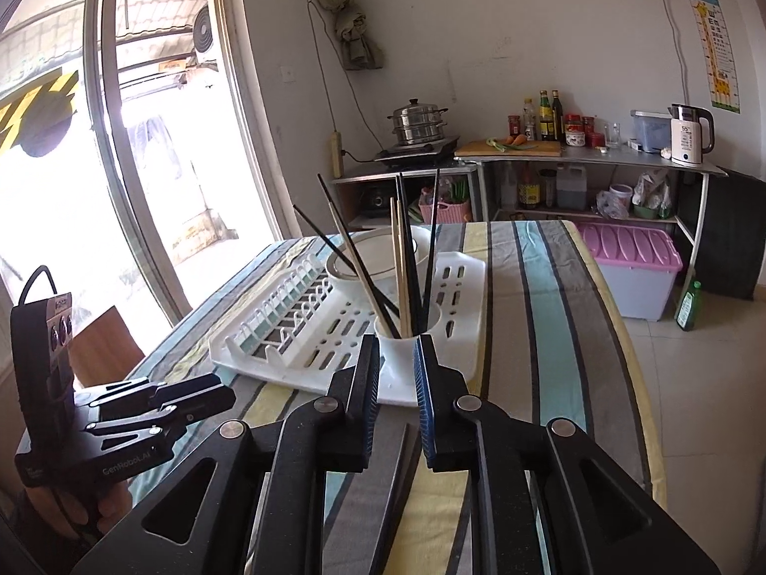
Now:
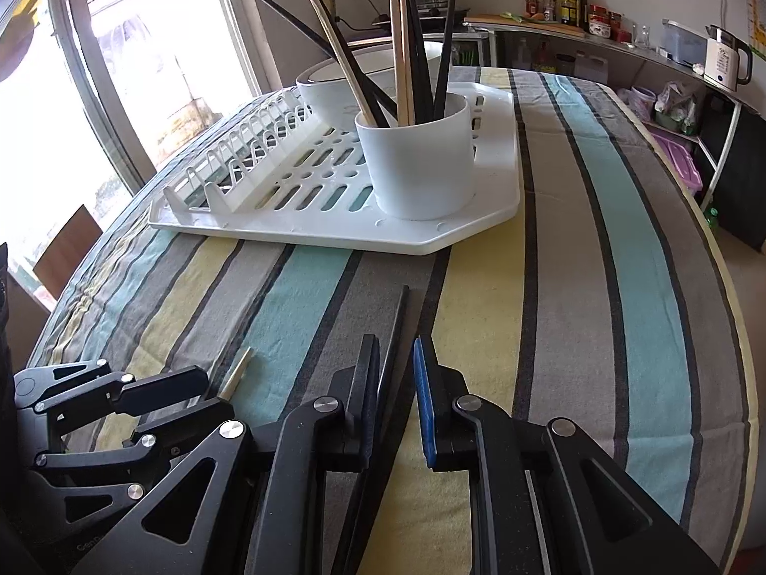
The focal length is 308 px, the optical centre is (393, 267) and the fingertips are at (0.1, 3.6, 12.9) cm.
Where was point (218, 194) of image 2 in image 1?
[276, 355]
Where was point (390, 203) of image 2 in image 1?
[397, 372]
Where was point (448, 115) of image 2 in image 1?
[431, 325]
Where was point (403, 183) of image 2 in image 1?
[405, 362]
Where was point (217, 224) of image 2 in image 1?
[276, 375]
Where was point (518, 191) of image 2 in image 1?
[475, 363]
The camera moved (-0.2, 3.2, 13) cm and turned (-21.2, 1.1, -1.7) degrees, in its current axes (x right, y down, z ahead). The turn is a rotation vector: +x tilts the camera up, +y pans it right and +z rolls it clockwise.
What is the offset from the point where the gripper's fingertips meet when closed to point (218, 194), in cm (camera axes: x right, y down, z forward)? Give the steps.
Match in image 1: (276, 355)
Lens distortion: too large to triangulate
Depth by eye ~ 22.2 cm
Right of the camera ~ -14.7 cm
Down from the camera ~ -6.1 cm
Offset = (right, down, depth) - fingertips = (-14.7, -6.1, 22.2) - (0.1, 3.6, 12.9) = (-14.8, -9.7, 9.3) cm
Between the fingers? no
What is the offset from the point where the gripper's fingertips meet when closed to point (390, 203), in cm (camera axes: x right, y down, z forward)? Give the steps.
Match in image 1: (397, 372)
Lens distortion: too large to triangulate
Depth by eye ~ 18.3 cm
Right of the camera = (x - centre x) * depth / focal length = (390 - 393) * 18.3 / 308 = -0.2 cm
Down from the camera = (y - centre y) * depth / focal length = (203 - 267) * 18.3 / 308 = -3.8 cm
Offset = (right, down, depth) - fingertips = (-0.2, -3.8, 18.3) - (0.1, 3.6, 12.9) = (-0.3, -7.4, 5.4) cm
Between the fingers? no
